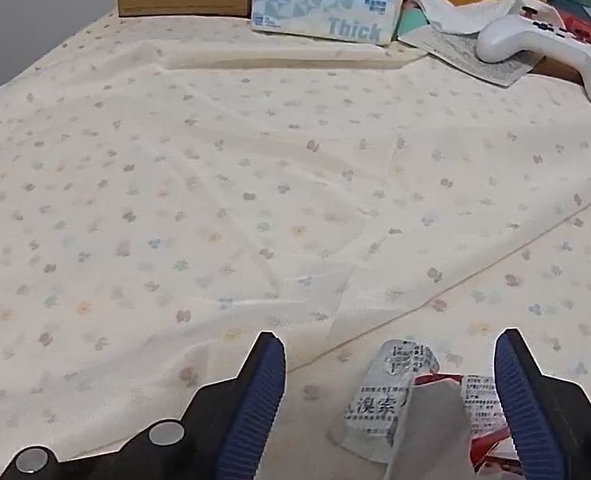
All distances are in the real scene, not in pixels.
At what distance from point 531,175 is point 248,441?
0.275 m

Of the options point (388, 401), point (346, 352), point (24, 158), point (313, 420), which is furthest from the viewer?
point (24, 158)

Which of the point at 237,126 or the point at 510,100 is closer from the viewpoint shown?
the point at 237,126

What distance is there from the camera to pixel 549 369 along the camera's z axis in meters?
0.203

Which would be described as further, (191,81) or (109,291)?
(191,81)

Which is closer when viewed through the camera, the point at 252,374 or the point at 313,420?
the point at 252,374

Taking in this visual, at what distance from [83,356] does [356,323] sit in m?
0.130

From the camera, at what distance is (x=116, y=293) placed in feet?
0.766

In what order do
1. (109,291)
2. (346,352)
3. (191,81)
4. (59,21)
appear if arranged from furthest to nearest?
(59,21) > (191,81) > (109,291) > (346,352)

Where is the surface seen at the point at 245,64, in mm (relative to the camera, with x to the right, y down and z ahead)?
(-47, -148, 391)

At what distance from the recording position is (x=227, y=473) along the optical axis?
0.239ft

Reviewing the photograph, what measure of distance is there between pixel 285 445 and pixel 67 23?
4.025 feet

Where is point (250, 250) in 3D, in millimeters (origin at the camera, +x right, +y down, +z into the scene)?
(-24, 6, 254)

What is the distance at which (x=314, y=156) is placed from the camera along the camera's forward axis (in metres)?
0.294

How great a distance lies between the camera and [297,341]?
204 mm

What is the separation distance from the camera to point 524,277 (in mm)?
244

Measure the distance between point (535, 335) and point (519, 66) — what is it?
0.336 meters

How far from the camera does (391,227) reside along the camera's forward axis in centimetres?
26.6

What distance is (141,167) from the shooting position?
301 mm

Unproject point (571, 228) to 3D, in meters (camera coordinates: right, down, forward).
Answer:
(0.174, -0.006, 0.270)

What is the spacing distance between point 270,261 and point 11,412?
0.150 metres

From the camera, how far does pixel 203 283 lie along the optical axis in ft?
0.784

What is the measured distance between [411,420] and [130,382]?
115 millimetres
